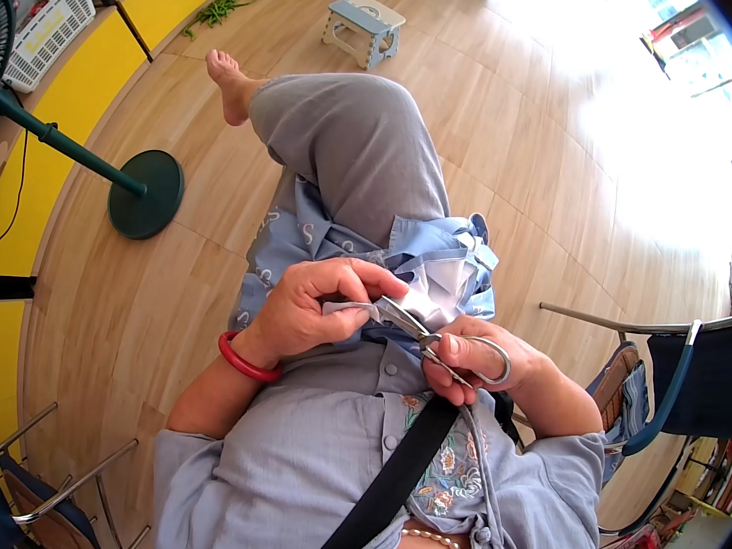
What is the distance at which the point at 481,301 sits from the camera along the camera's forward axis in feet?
1.164

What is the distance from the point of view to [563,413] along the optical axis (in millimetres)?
247

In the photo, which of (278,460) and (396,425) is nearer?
(278,460)

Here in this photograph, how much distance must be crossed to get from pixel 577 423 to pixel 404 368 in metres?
0.228

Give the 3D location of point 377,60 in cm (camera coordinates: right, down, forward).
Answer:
(5.8, -77.5, 87.9)

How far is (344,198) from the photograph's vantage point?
317 mm

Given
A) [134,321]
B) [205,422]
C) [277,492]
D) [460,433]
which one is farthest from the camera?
[134,321]

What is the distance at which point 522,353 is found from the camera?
222 mm

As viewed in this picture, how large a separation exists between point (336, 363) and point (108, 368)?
96.7 centimetres

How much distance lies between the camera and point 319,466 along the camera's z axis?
0.184 metres

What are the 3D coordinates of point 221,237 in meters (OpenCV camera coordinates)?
(-0.429, -0.113, 0.811)

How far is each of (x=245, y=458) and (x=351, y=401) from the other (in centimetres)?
10.2

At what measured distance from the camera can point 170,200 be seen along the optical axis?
0.754 metres

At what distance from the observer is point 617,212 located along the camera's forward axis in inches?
44.61

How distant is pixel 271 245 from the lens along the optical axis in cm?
36.0

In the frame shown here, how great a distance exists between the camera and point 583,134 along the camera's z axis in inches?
43.69

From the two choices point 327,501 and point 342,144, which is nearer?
point 327,501

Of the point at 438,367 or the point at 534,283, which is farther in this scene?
the point at 534,283

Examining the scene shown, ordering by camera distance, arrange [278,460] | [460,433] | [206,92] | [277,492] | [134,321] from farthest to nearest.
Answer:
1. [206,92]
2. [134,321]
3. [460,433]
4. [278,460]
5. [277,492]

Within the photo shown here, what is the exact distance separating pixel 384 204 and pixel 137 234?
86.2cm

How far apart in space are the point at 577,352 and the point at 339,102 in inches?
52.77

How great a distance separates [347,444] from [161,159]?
97.1cm

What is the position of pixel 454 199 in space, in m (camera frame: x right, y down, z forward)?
(0.299, -0.253, 0.949)
